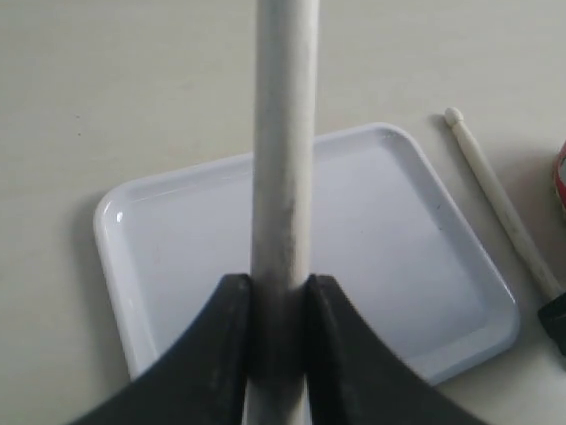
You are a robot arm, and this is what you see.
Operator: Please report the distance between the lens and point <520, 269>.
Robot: approx. 38.2 cm
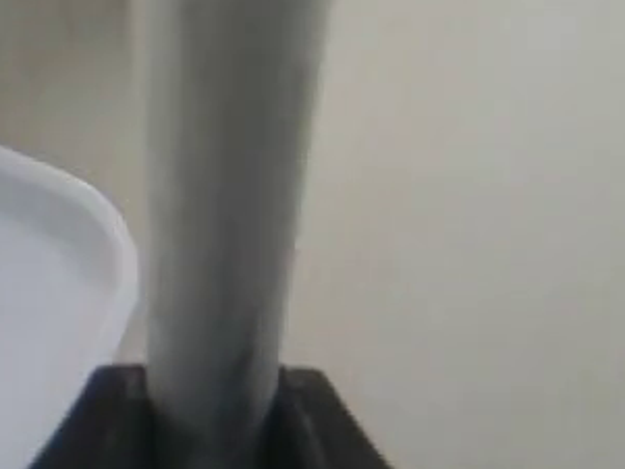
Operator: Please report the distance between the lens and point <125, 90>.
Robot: approx. 28.7 cm
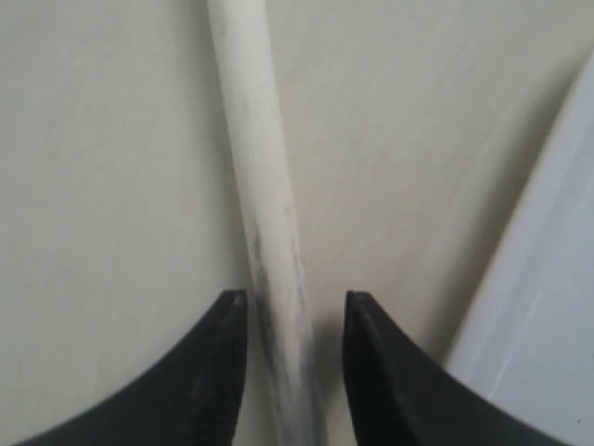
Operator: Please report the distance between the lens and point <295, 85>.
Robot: approx. 11.9 cm
